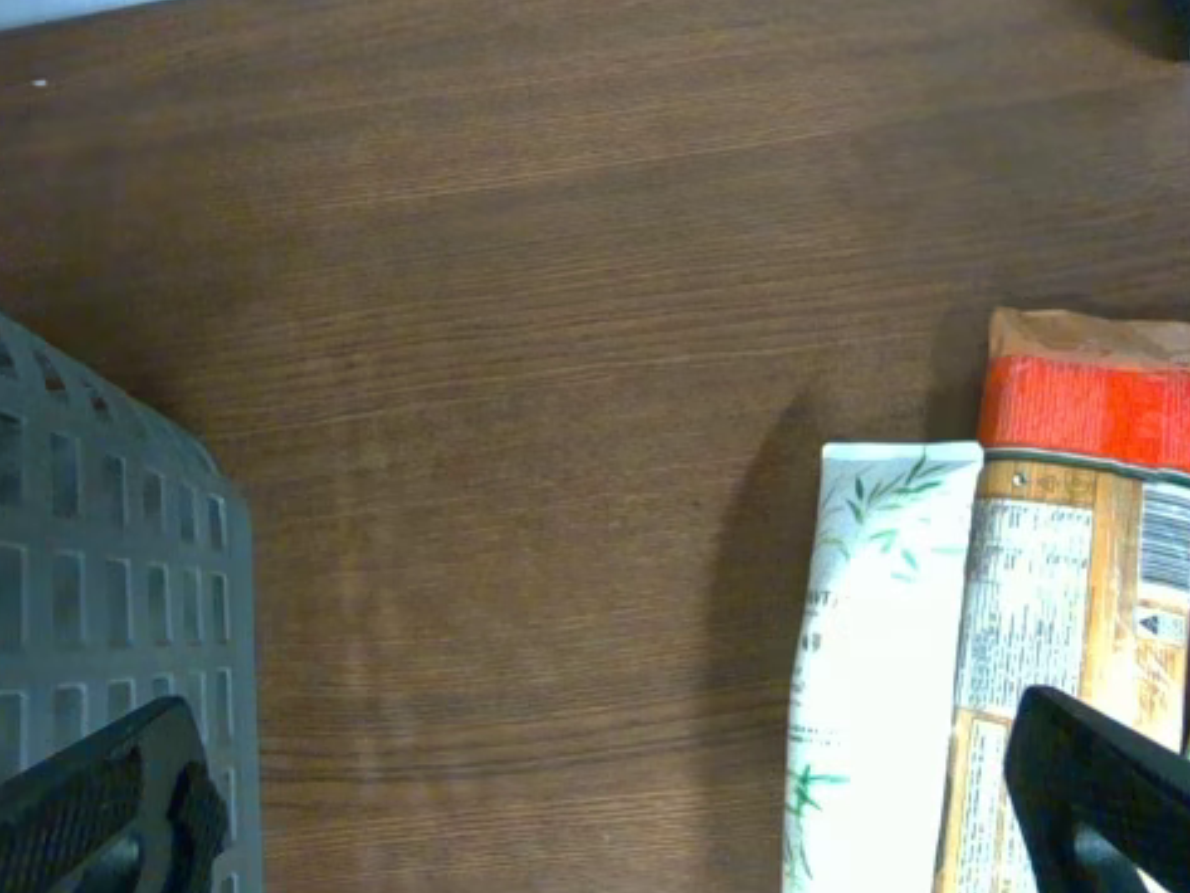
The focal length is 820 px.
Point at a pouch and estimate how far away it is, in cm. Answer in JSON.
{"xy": [886, 652], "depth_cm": 29.7}
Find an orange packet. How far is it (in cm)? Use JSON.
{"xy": [1088, 549], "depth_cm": 30.1}
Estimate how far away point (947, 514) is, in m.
0.30
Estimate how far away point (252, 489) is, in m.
0.38
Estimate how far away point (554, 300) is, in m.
0.39
